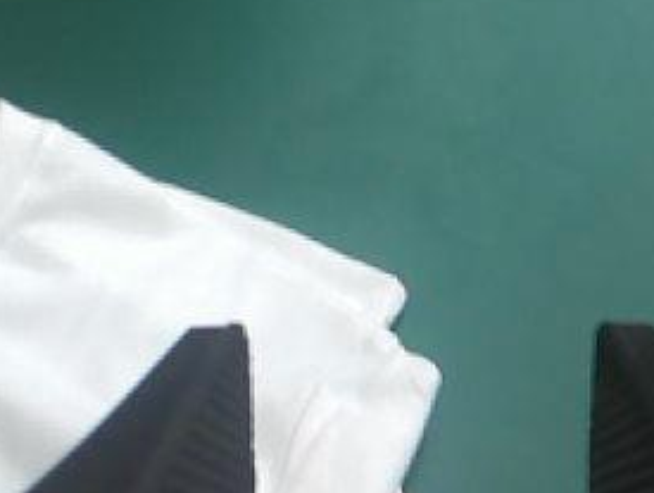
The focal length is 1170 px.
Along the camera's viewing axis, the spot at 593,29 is 0.568 m out.
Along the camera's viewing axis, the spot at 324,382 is 0.455 m out.
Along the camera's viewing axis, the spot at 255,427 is 0.446 m out.
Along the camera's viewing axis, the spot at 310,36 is 0.558 m out.
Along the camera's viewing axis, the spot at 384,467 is 0.437 m out.
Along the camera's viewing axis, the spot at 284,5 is 0.568 m out.
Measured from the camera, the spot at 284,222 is 0.498 m away.
